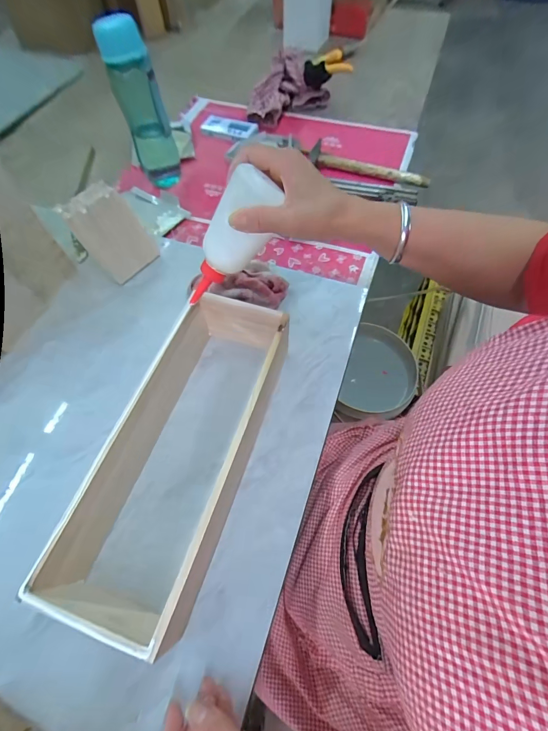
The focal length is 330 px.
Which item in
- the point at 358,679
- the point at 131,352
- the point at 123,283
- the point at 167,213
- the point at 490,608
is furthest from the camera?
the point at 167,213

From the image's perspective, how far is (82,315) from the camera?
509 mm

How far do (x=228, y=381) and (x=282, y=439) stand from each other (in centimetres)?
11.1

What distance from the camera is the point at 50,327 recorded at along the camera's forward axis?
501 millimetres

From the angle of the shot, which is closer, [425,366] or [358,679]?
[358,679]

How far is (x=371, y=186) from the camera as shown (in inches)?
24.89

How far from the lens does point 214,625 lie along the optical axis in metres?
0.32

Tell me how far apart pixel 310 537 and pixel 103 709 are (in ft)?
0.80

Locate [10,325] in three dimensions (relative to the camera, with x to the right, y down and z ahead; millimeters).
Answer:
(-412, -61, 513)

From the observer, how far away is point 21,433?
41.4 centimetres

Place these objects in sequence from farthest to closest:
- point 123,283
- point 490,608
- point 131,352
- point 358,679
1. point 123,283
2. point 131,352
3. point 358,679
4. point 490,608

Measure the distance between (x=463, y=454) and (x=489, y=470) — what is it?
0.01 meters

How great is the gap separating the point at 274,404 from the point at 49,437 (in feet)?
0.94

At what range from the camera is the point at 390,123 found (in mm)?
806

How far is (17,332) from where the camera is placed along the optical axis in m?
0.50

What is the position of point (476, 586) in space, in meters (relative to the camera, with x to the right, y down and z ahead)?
(0.095, 0.104, 0.149)

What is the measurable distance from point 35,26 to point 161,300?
121.1cm

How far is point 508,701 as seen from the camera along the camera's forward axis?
0.407 ft

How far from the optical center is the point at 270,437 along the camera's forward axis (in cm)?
39.8

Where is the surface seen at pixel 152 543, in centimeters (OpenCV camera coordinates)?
(-13.3, 19.5, 35.1)

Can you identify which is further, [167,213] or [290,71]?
[290,71]

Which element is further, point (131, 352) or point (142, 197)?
point (142, 197)

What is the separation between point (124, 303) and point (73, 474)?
0.26 m
